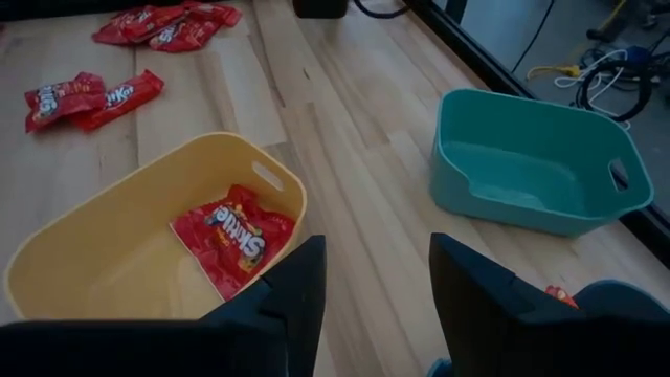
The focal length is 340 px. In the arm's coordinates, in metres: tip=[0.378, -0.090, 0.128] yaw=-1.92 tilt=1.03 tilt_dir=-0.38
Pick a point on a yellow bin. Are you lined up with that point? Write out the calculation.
Yellow bin: at (106, 266)
Going straight down, the gripper lands at: (346, 355)
Error right in the image ~ -0.167 m
Error up in the image ~ 0.053 m
Image right, in the arm's axes = (cos(yaw), sin(yaw)) = (cos(-1.92), sin(-1.92)) = (-0.342, -0.940)
Image up, in the arm's axes = (-sin(yaw), cos(yaw)) = (0.940, -0.342)
Move = error right * image right + error up * image up = -0.167 * (-0.342, -0.940) + 0.053 * (0.940, -0.342) = (0.107, 0.139) m
Target = tip + move = (0.378, -0.090) + (0.107, 0.139) = (0.485, 0.049) m
Length of the move = sqrt(0.107**2 + 0.139**2) = 0.175 m
Lined up (within 0.02 m)? 0.175 >= 0.02, so no
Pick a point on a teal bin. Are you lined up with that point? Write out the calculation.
Teal bin: at (527, 152)
Going straight down, the gripper lands at: (346, 355)
Error right in the image ~ 0.175 m
Error up in the image ~ 0.179 m
Image right, in the arm's axes = (cos(yaw), sin(yaw)) = (cos(-1.92), sin(-1.92)) = (-0.342, -0.940)
Image up, in the arm's axes = (-sin(yaw), cos(yaw)) = (0.940, -0.342)
Move = error right * image right + error up * image up = 0.175 * (-0.342, -0.940) + 0.179 * (0.940, -0.342) = (0.108, -0.226) m
Target = tip + move = (0.378, -0.090) + (0.108, -0.226) = (0.486, -0.316) m
Length of the move = sqrt(0.108**2 + (-0.226)**2) = 0.250 m
Lined up (within 0.02 m)? 0.250 >= 0.02, so no
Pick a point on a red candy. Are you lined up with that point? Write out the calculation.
Red candy: at (138, 90)
Going straight down, the gripper lands at: (346, 355)
Error right in the image ~ -0.208 m
Error up in the image ~ 0.240 m
Image right, in the arm's axes = (cos(yaw), sin(yaw)) = (cos(-1.92), sin(-1.92)) = (-0.342, -0.940)
Image up, in the arm's axes = (-sin(yaw), cos(yaw)) = (0.940, -0.342)
Move = error right * image right + error up * image up = -0.208 * (-0.342, -0.940) + 0.240 * (0.940, -0.342) = (0.297, 0.113) m
Target = tip + move = (0.378, -0.090) + (0.297, 0.113) = (0.675, 0.023) m
Length of the move = sqrt(0.297**2 + 0.113**2) = 0.318 m
Lined up (within 0.02 m)? 0.318 >= 0.02, so no
